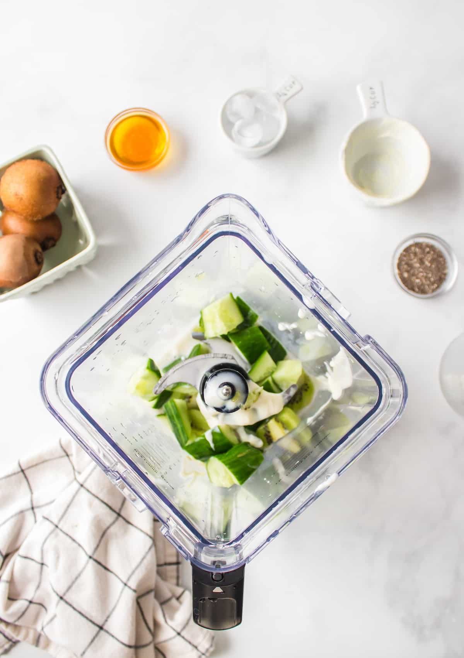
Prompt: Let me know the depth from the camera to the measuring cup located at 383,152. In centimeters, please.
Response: 73.2 centimeters.

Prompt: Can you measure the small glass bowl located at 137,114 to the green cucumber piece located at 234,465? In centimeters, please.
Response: 30.8 centimeters.

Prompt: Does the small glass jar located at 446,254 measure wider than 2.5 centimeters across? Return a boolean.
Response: True

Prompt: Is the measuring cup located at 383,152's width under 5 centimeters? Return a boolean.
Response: False

